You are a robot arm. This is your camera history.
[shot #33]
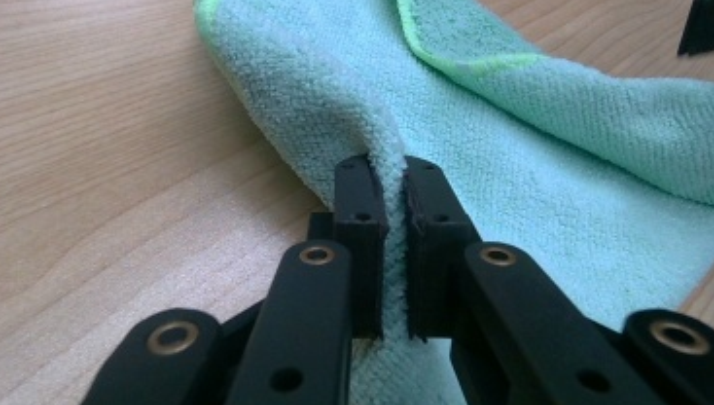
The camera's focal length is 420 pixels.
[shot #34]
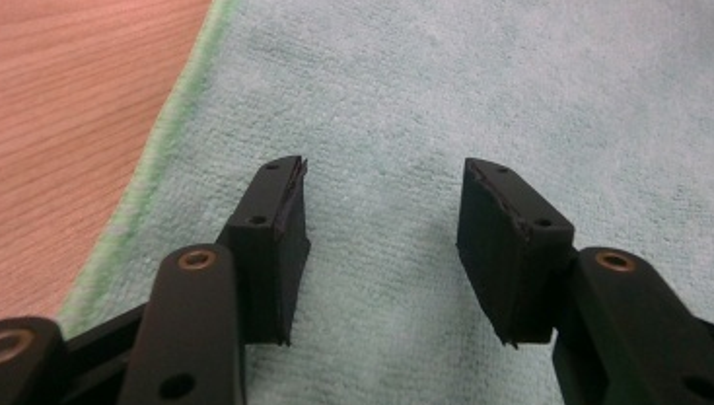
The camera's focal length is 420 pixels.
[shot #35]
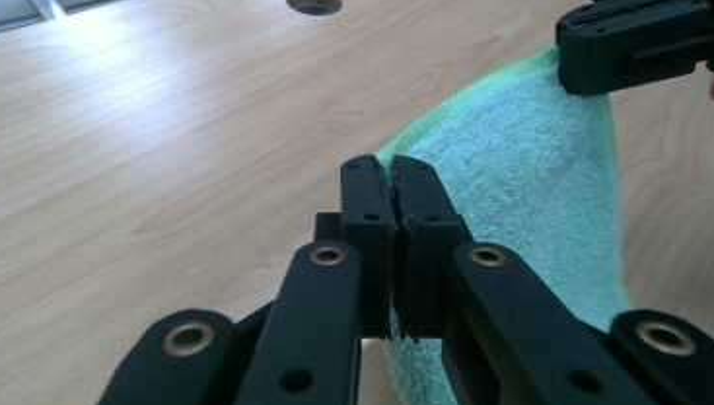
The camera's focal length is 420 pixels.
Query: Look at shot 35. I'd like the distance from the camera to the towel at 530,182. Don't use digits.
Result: fifteen centimetres
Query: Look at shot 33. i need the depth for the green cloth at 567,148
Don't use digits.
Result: eighteen centimetres
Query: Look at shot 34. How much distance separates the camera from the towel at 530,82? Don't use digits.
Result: fifteen centimetres
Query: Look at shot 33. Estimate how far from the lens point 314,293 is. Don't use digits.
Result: seven centimetres
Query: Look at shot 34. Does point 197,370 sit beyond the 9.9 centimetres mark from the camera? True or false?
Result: false
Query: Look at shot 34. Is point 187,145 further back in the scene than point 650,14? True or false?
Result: false
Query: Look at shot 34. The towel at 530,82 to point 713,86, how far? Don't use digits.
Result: nine centimetres
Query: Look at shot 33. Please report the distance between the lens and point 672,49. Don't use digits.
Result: twenty-four centimetres
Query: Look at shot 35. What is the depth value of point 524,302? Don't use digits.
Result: six centimetres
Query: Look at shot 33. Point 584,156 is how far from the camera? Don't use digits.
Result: eighteen centimetres
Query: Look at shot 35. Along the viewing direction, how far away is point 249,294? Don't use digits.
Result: nineteen centimetres
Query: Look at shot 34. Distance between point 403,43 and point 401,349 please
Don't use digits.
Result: nine centimetres
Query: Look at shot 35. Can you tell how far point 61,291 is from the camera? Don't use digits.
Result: nineteen centimetres
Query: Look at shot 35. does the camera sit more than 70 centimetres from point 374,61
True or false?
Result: false
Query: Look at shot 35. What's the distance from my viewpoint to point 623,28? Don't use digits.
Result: twelve centimetres
